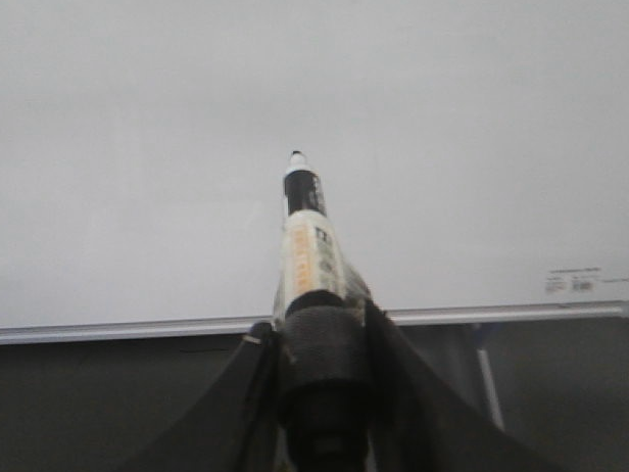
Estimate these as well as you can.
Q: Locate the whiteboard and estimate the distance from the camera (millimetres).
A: (x=320, y=91), 356 mm
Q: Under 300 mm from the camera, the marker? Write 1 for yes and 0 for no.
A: 1
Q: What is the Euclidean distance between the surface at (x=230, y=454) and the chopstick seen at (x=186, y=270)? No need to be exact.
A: This image doesn't seem to have a chopstick in it.
